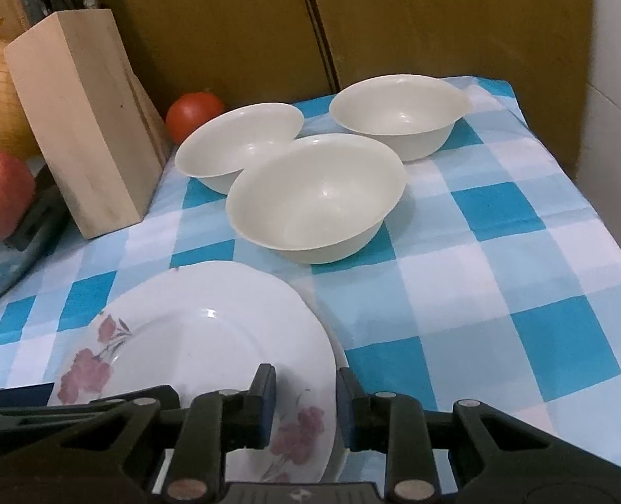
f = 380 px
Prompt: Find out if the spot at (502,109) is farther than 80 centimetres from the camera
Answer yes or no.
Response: No.

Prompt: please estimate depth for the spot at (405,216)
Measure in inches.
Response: Somewhere near 11 inches.

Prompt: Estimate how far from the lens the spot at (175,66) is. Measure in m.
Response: Estimated at 0.40 metres.

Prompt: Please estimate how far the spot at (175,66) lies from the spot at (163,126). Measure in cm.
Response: They're about 7 centimetres apart.

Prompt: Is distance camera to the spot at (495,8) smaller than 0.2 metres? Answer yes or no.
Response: No.

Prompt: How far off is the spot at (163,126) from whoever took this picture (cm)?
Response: Roughly 42 centimetres from the viewpoint.

